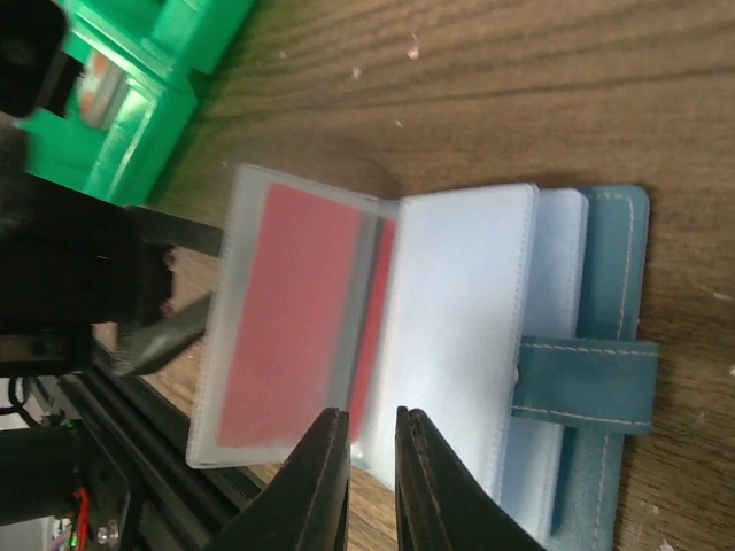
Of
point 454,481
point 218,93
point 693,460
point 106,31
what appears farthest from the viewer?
point 218,93

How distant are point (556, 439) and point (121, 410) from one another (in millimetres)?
316

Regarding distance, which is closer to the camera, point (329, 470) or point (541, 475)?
point (329, 470)

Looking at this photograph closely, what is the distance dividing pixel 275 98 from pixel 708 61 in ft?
0.655

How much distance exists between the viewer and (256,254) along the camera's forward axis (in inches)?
5.12

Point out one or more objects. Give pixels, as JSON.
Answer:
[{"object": "red-faced credit card", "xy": [293, 311]}]

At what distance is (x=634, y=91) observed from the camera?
5.01 inches

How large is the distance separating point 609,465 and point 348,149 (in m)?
0.156

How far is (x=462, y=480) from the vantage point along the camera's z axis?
0.211 ft

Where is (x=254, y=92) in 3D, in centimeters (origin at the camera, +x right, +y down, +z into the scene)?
(-6.7, -11.0, 26.8)

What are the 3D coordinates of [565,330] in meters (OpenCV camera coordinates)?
(0.052, 0.014, 0.115)

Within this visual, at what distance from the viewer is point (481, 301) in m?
0.126

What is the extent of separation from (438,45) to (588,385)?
0.141 meters

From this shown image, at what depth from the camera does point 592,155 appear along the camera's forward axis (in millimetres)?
132

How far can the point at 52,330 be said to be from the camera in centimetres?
16.2

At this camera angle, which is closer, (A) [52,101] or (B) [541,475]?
(B) [541,475]

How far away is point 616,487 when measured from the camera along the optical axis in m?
0.112

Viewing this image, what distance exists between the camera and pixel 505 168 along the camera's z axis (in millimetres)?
151
